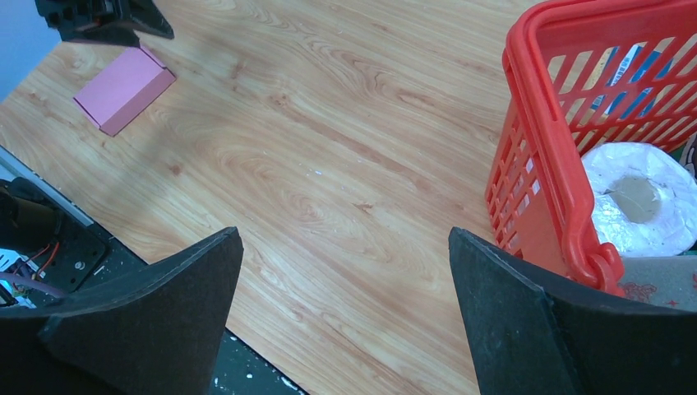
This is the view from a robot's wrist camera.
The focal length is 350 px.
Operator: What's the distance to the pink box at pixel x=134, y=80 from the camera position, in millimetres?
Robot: approximately 504 millimetres
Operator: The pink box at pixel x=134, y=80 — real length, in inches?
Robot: approximately 5.0 inches
